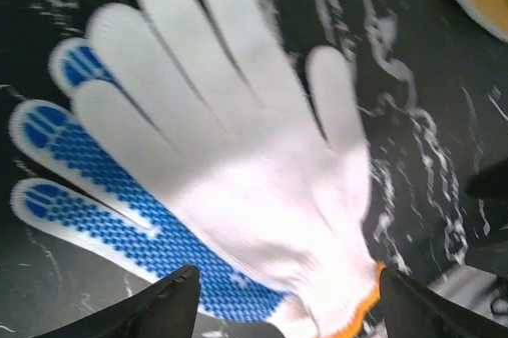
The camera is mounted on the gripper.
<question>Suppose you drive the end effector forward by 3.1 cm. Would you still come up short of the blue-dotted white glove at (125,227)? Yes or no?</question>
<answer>yes</answer>
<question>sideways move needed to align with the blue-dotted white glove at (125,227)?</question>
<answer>Probably 0.086 m left.</answer>
